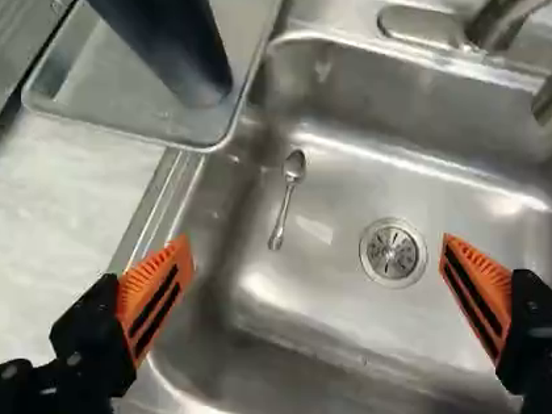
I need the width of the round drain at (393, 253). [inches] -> 4.3
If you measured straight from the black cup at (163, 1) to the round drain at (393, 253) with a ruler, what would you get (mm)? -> 465
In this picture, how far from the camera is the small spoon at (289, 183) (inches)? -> 21.4
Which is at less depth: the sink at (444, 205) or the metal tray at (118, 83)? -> metal tray
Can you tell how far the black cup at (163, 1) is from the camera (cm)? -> 21.4
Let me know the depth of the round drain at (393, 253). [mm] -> 525
